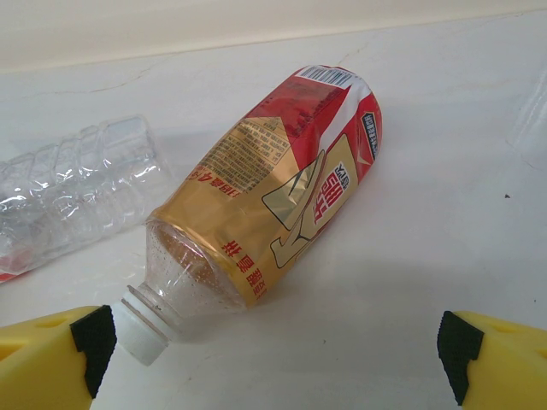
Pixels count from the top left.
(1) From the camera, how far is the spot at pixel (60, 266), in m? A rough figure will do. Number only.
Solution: 0.21
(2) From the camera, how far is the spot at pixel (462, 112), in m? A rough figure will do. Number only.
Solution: 0.25
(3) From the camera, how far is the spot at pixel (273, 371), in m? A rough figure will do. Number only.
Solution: 0.16
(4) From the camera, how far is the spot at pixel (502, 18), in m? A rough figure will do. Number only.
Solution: 0.34
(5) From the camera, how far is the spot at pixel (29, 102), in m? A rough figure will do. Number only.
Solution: 0.37
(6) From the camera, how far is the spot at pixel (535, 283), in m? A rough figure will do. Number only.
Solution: 0.16
